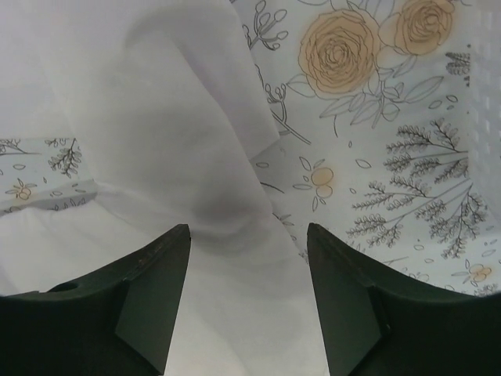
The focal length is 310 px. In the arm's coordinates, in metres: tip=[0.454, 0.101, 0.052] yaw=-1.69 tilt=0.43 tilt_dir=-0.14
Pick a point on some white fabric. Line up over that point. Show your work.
White fabric: pixel (152, 78)
Spot straight below the gripper: (248, 203)
Gap right in the image ≈ -0.046 m
Gap up in the image ≈ 0.067 m
Image right, in the arm's axes = (cos(yaw), sin(yaw)) = (cos(-1.69), sin(-1.69)) = (-0.119, -0.993)
Image up, in the arm's axes = (-sin(yaw), cos(yaw)) = (0.993, -0.119)
Move = gap right * image right + gap up * image up = -0.046 * (-0.119, -0.993) + 0.067 * (0.993, -0.119) = (0.072, 0.038) m
Goal = tip + move = (0.454, 0.101) + (0.072, 0.038) = (0.526, 0.139) m
Length of the move = sqrt(0.072^2 + 0.038^2) = 0.081 m
Lined up to begin with (within 0.02 m)? 0.081 >= 0.02, so no
